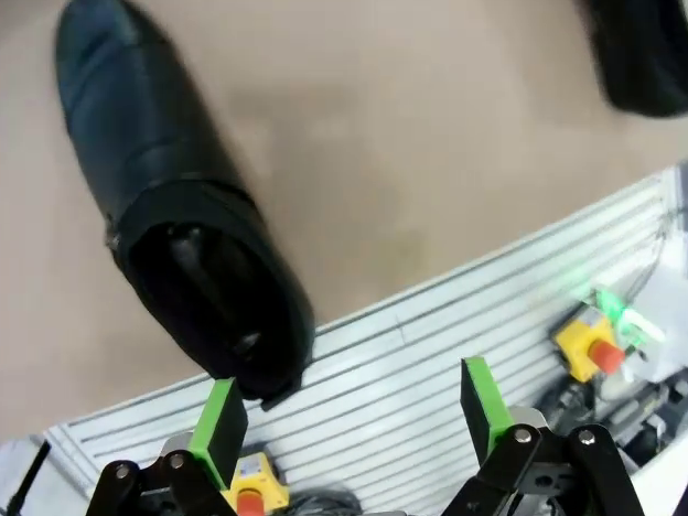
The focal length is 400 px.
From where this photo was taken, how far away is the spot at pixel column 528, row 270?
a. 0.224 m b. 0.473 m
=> b
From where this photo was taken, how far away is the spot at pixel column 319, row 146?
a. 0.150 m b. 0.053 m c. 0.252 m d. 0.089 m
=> c
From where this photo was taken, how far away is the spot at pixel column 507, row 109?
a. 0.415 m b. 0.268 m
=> b
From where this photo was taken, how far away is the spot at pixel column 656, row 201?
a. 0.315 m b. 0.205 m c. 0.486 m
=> c
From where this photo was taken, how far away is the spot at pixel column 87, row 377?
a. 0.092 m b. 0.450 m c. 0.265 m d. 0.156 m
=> c
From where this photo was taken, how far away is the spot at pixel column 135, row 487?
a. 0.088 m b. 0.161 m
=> a
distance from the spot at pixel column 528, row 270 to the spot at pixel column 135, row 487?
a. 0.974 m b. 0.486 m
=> b
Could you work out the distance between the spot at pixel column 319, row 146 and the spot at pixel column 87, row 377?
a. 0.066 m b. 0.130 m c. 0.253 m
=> c
